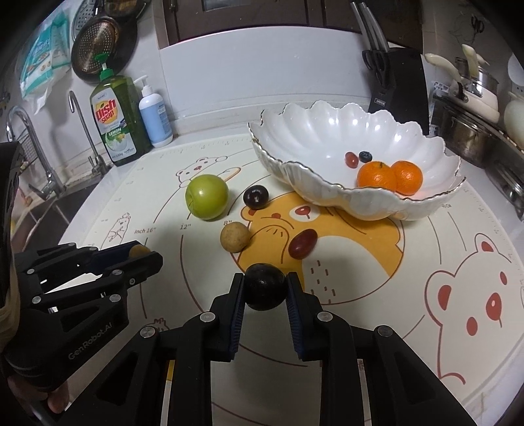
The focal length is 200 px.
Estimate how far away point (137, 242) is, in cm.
15.0
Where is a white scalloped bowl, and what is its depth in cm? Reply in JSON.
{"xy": [327, 130], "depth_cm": 31.4}
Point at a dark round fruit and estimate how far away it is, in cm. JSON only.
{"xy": [265, 287], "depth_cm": 10.5}
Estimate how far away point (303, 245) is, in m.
0.166
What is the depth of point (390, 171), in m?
0.182
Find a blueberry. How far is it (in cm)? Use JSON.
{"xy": [364, 156], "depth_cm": 25.7}
